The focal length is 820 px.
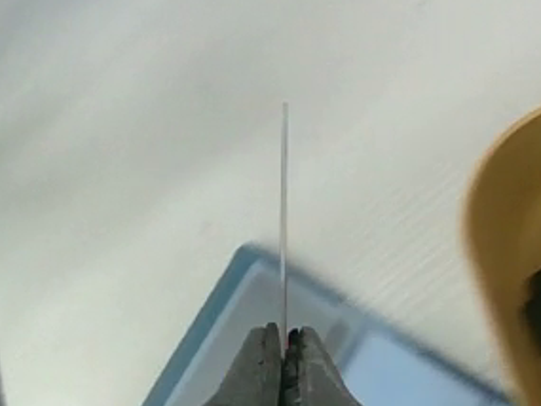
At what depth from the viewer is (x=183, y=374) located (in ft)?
1.112

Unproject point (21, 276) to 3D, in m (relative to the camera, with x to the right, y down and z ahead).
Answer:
(-0.135, 0.040, 0.449)

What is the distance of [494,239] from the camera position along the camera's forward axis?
258 mm

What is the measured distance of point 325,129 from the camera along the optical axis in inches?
14.28

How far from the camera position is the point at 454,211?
30.5 cm

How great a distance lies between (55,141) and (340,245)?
0.741 ft

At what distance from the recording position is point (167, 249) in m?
0.389

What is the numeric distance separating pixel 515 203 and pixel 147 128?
0.228 metres

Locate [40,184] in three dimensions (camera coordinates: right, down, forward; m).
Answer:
(-0.132, -0.010, 0.476)

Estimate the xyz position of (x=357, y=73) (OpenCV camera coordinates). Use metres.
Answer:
(0.039, -0.057, 0.366)

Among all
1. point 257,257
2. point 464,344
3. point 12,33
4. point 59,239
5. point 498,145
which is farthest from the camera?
point 12,33

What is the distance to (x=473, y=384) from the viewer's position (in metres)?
0.259

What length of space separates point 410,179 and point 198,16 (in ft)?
0.614

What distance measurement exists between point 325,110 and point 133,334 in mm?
134

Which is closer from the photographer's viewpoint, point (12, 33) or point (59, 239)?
point (59, 239)

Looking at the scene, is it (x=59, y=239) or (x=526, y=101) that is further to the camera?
(x=59, y=239)

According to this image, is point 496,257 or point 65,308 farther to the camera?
point 65,308

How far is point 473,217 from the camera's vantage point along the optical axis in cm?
25.2

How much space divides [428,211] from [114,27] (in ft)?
0.876

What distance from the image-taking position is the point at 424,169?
32.1cm

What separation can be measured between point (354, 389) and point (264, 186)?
0.117 meters

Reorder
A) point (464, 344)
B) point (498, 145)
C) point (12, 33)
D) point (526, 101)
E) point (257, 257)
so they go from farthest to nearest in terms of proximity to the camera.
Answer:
point (12, 33) → point (257, 257) → point (526, 101) → point (464, 344) → point (498, 145)

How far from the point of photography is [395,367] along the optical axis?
27.9cm
